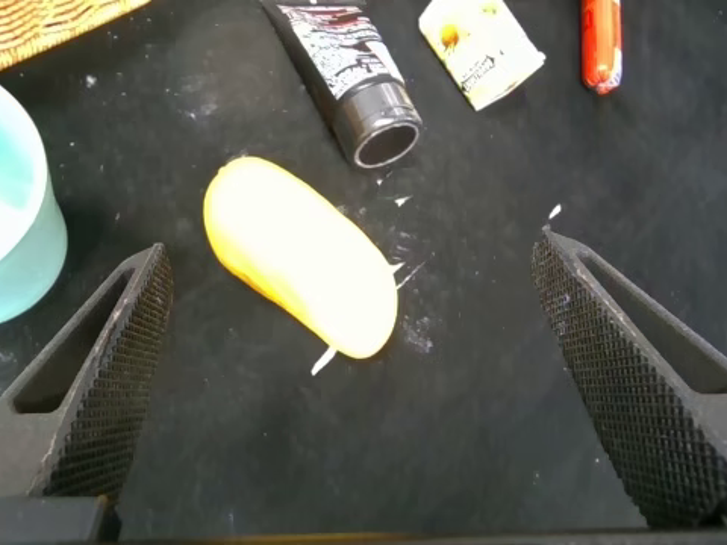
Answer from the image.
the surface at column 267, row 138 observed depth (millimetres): 290
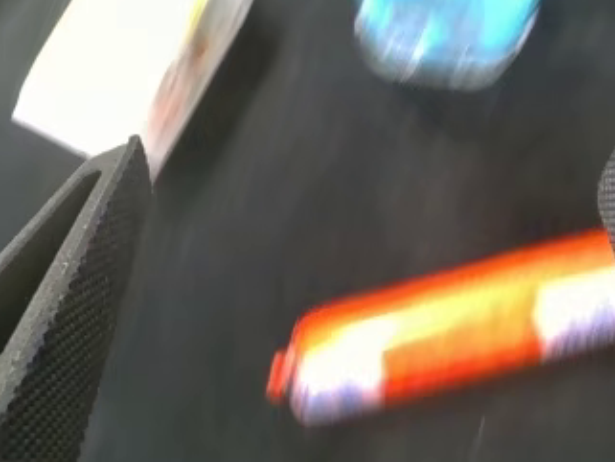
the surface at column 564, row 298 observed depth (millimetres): 183
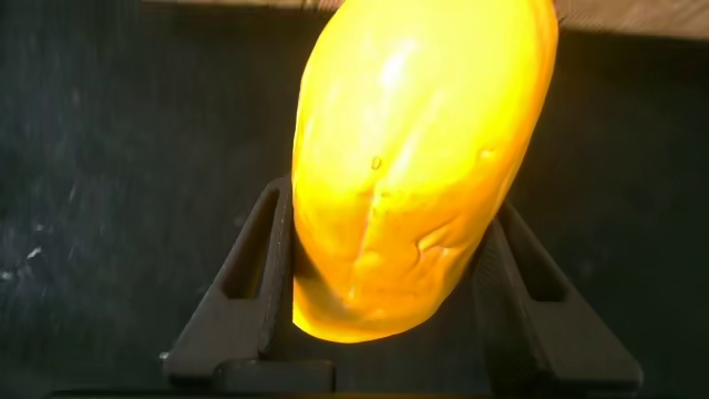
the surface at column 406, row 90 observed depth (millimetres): 80
